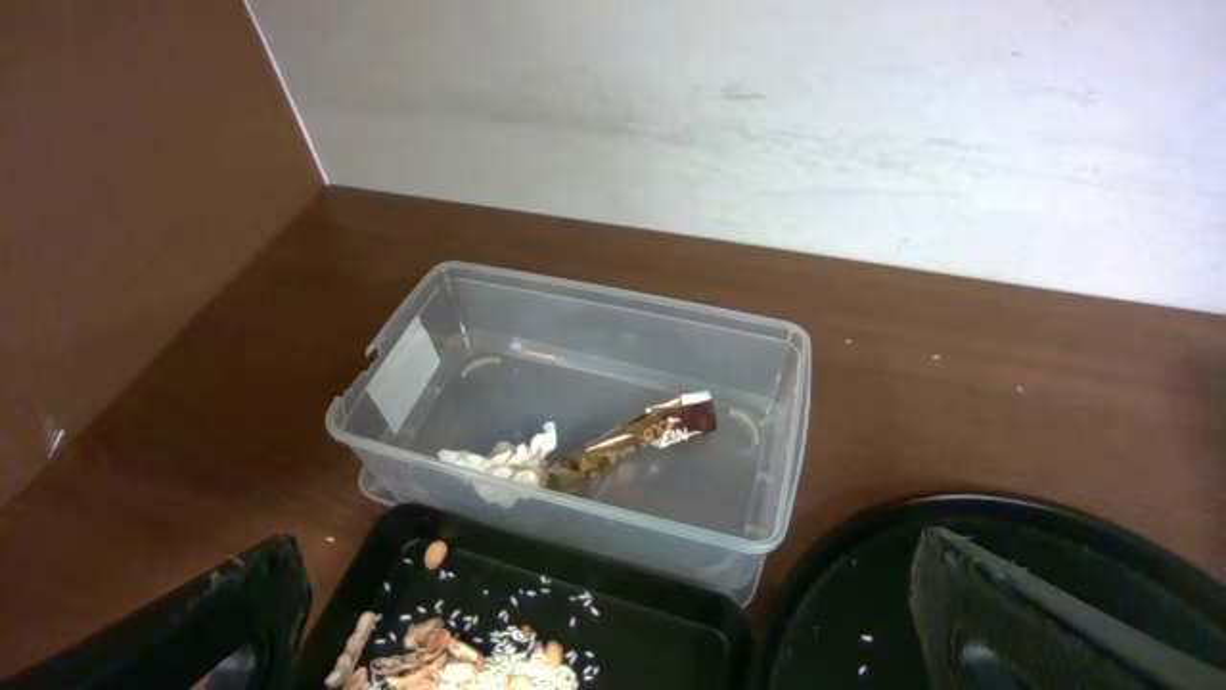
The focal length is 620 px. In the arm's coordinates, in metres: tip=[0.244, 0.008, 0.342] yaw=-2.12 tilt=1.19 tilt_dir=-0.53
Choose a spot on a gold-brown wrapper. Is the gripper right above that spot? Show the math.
Gold-brown wrapper: pixel (675, 420)
Where the gripper would land: below the picture
Error right in the picture ≈ 0.038 m
Error up in the picture ≈ 0.253 m
Picture right, in the arm's axes = (cos(yaw), sin(yaw)) = (cos(-2.12), sin(-2.12)) = (-0.522, -0.853)
Picture up, in the arm's axes = (-sin(yaw), cos(yaw)) = (0.853, -0.522)
Move = error right · picture right + error up · picture up = 0.038 · (-0.522, -0.853) + 0.253 · (0.853, -0.522) = (0.196, -0.164) m
New position = tip + move = (0.244, 0.008) + (0.196, -0.164) = (0.440, -0.156) m
Distance to move = √(0.196² + (-0.164)²) = 0.256 m
Lined up (within 0.02 m)? 0.256 ≥ 0.02, so no
